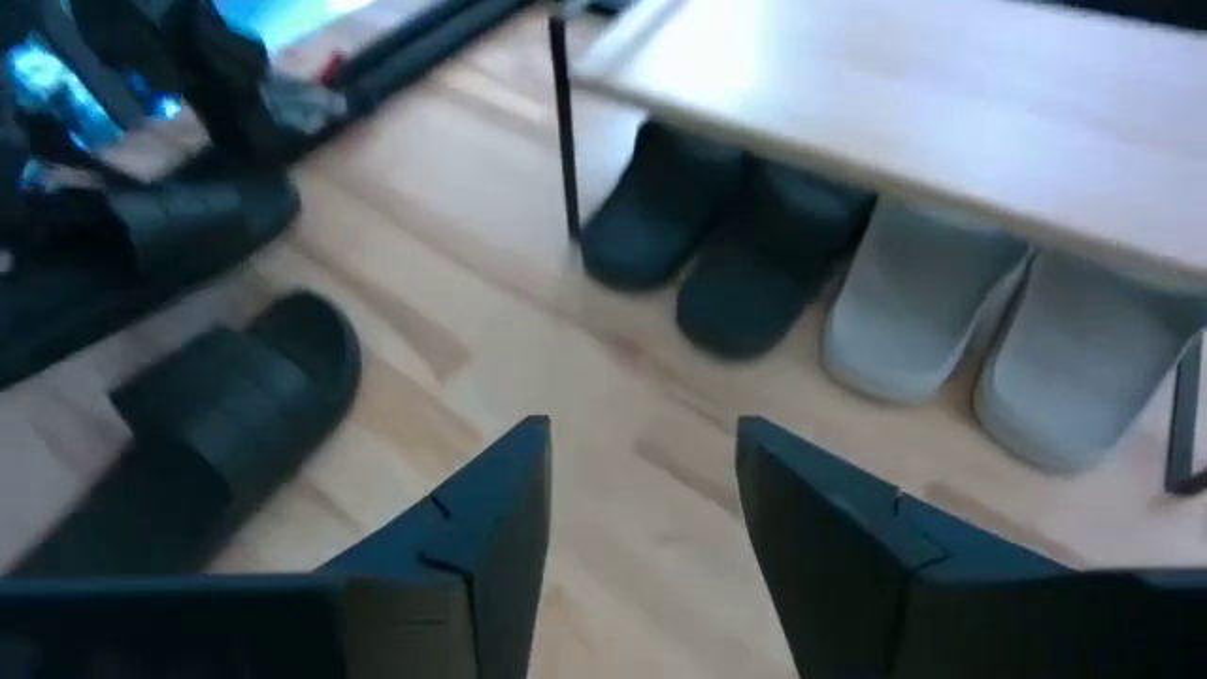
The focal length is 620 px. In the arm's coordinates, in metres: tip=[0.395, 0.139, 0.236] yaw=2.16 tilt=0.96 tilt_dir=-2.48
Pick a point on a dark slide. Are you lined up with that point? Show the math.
Dark slide: at (232, 408)
Spot straight below the gripper: (668, 647)
Offset right in the image ≈ -0.237 m
Offset up in the image ≈ 0.113 m
Image right, in the arm's axes = (cos(yaw), sin(yaw)) = (cos(2.16), sin(2.16)) = (-0.556, 0.831)
Image up, in the arm's axes = (-sin(yaw), cos(yaw)) = (-0.831, -0.556)
Move = offset right × image right + offset up × image up = -0.237 × (-0.556, 0.831) + 0.113 × (-0.831, -0.556) = (0.038, -0.260) m
New position = tip + move = (0.395, 0.139) + (0.038, -0.260) = (0.433, -0.121) m
Length of the move = √(0.038² + (-0.260)²) = 0.263 m
Lined up (within 0.02 m)? 0.263 ≥ 0.02, so no
